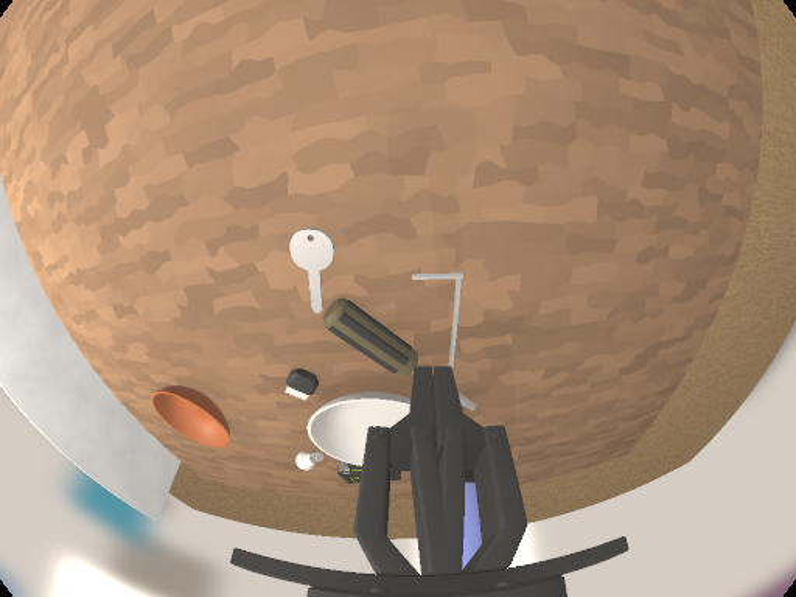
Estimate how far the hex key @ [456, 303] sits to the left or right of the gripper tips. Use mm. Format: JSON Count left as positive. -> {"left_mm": -20}
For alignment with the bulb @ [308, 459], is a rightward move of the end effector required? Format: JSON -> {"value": false}
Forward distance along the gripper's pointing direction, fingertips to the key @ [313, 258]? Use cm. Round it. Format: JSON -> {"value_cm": 7}
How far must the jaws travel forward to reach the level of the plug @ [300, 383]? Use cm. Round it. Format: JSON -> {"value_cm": 6}
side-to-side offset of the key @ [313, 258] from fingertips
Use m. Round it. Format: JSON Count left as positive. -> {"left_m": 0.07}
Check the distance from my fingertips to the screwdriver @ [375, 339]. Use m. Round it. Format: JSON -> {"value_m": 0.06}
